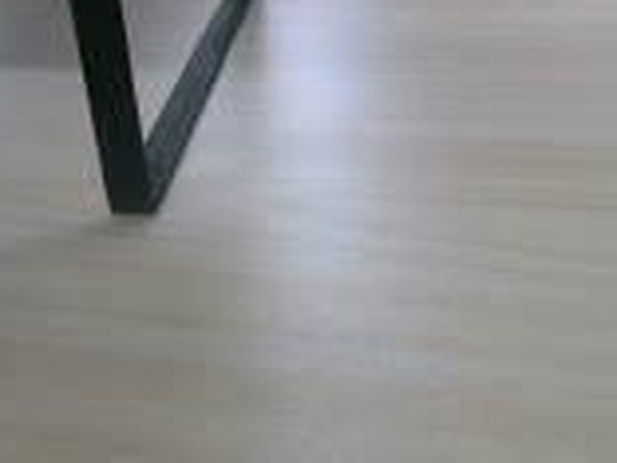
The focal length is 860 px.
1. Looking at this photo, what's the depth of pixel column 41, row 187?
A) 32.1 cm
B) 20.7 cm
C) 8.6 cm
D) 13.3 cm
A)
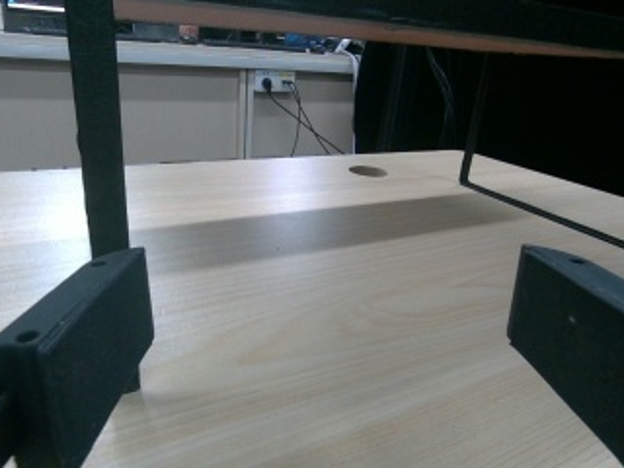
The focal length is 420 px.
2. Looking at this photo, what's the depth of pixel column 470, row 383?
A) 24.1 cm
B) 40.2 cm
A)
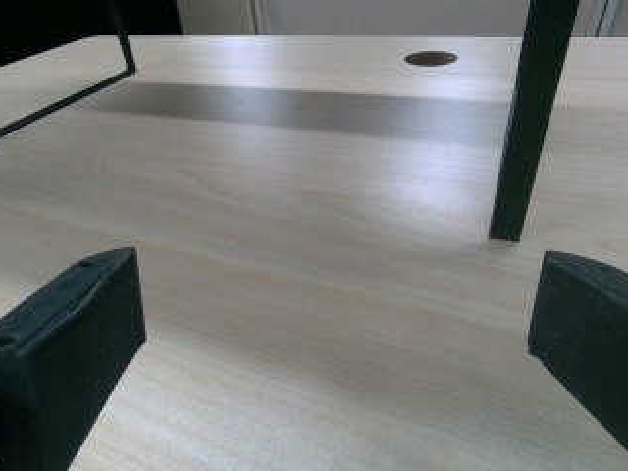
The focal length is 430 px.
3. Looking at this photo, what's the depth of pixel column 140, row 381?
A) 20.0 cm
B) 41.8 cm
A)
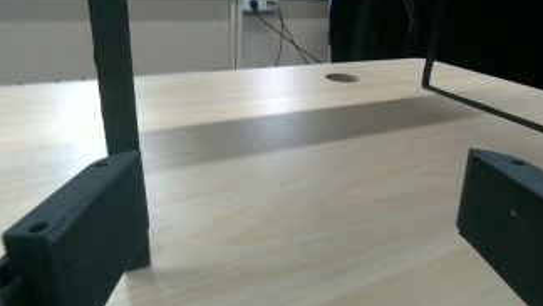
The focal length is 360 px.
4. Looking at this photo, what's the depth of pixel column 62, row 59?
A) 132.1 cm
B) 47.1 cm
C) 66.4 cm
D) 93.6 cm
A)
